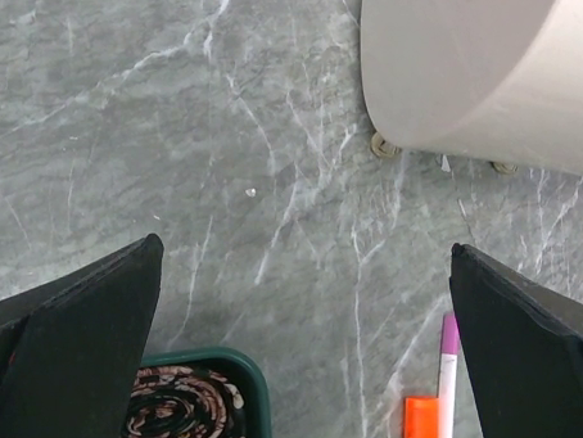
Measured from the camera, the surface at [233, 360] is 26.5cm away.
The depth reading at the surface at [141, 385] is 27.5cm.
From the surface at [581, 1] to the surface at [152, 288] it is 20.5cm.
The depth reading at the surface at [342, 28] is 42.4cm.
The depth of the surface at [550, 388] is 8.3cm.
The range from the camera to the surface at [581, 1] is 20.1cm.
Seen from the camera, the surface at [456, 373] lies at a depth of 39.3cm.
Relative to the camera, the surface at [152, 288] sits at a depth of 14.7cm.
